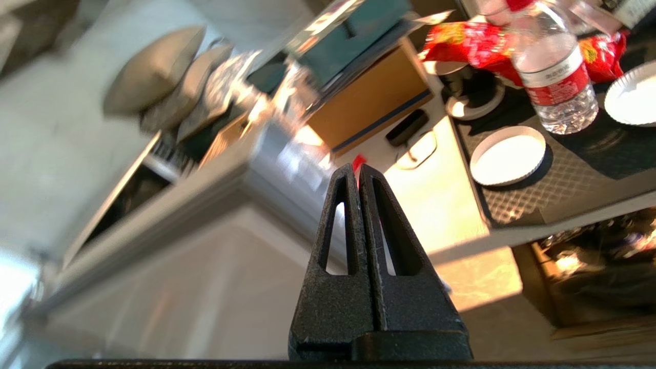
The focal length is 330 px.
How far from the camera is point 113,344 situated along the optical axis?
0.586m

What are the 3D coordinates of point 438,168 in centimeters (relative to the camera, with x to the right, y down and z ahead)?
(20.5, -3.2, 61.8)

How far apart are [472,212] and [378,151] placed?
12.10 inches

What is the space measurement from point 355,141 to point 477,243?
423mm

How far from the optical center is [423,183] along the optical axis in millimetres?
619

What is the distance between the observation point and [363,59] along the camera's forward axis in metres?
0.732

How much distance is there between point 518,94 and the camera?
59.5 centimetres

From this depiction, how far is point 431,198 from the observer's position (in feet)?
1.903

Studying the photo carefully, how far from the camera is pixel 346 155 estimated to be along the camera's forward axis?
82.8cm

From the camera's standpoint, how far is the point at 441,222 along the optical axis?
0.533 metres

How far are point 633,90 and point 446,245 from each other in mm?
315

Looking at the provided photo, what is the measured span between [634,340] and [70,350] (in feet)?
4.021

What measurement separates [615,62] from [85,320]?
2.962ft

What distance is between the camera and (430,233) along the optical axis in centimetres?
53.2

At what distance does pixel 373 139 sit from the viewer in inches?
31.53

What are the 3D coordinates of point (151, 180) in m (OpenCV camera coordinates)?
(-0.551, -0.016, 1.025)

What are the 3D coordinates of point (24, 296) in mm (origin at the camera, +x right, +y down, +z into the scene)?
(-507, 186, 548)
